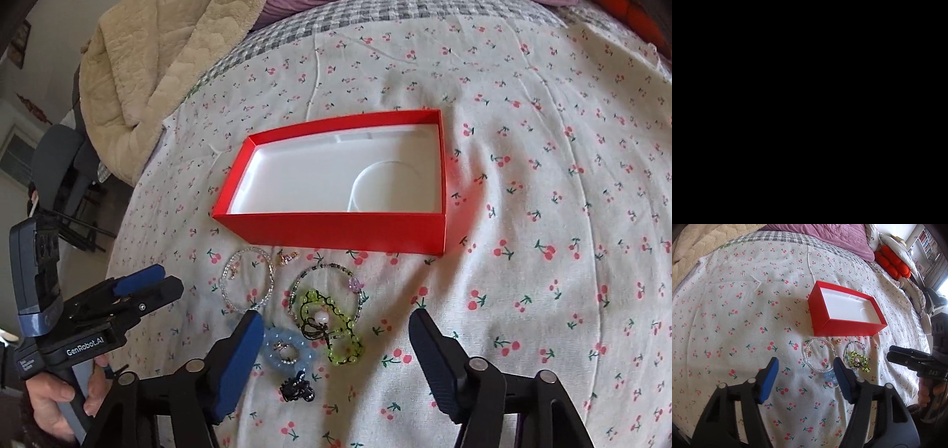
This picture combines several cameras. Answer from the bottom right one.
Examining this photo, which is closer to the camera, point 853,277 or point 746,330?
point 746,330

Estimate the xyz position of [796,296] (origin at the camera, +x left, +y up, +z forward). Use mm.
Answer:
(30, 87, 223)

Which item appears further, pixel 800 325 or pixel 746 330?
pixel 800 325

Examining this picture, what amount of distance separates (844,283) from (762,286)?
0.819 ft

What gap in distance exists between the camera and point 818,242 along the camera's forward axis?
13.75 inches

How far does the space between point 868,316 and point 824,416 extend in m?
0.238

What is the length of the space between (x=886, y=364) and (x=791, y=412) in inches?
10.79

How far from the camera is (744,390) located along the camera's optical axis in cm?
5.9

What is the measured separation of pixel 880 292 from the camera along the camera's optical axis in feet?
1.267

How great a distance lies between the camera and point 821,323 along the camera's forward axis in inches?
6.75

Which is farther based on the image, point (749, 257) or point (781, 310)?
point (749, 257)

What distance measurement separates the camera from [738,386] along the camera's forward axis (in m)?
0.064

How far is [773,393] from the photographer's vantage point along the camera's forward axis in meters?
0.136

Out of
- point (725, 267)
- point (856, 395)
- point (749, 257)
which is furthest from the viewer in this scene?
point (749, 257)

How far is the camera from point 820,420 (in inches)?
5.44

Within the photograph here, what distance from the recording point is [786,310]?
0.195 metres

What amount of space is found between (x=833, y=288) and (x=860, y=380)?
0.192m

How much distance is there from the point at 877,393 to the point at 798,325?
166 mm

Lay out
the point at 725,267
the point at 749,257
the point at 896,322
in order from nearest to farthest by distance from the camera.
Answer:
the point at 725,267, the point at 749,257, the point at 896,322

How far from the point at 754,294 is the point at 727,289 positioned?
2.84 inches

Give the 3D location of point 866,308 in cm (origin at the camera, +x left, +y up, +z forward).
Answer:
(-14.6, 6.9, 24.2)

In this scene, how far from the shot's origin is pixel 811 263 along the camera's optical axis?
29.0 centimetres

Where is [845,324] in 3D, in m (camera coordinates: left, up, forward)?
(-0.061, 0.019, 0.172)
